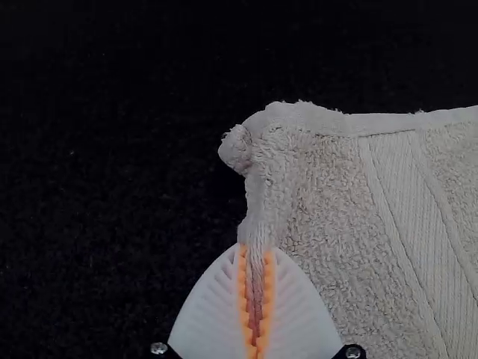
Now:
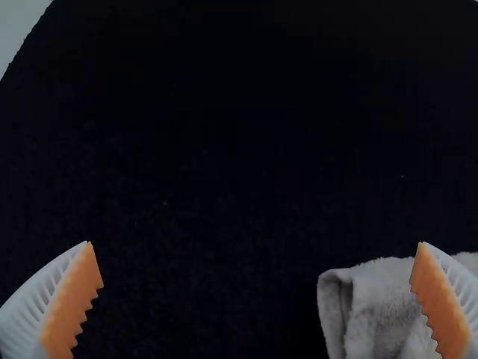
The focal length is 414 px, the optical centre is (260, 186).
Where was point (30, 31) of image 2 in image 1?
out of view
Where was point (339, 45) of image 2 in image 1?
[267, 22]
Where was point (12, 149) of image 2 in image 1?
out of view
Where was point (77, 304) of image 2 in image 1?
on the gripper
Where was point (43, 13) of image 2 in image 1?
out of view
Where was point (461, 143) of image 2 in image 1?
out of view
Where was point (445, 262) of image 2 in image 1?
on the gripper
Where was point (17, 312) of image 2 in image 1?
on the gripper
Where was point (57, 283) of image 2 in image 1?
on the gripper
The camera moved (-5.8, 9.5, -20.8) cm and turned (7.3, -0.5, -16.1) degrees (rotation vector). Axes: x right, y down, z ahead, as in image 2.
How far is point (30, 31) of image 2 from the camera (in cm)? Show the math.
In image 1: out of view, so can't triangulate
Depth by eye ≈ 29.7 cm
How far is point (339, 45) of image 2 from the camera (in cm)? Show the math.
In image 1: (267, 22)
Lens distortion: too large to triangulate
Depth by eye ≈ 38.8 cm
